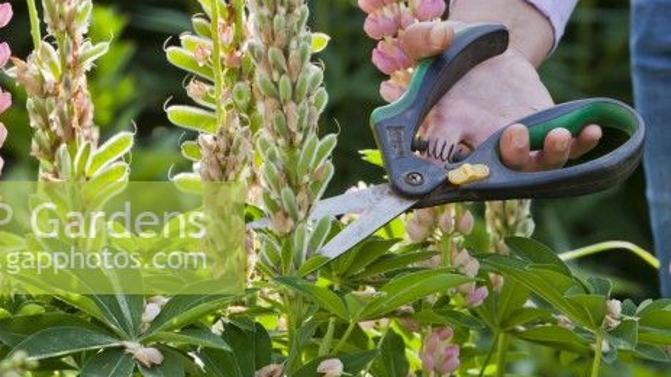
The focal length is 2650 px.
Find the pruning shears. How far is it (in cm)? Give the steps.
Location: (474, 167)
Edges: (318, 202), (636, 115)
Apparent size = sqrt((636 - 318)^2 + (202 - 115)^2) = 330 px
True size ≈ 20.8 cm
Depth = focal length * true size / apparent size = 2650 * 20.8 / 330 = 167.0 cm
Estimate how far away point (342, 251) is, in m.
1.605
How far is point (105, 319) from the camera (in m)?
1.579
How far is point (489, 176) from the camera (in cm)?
164.6
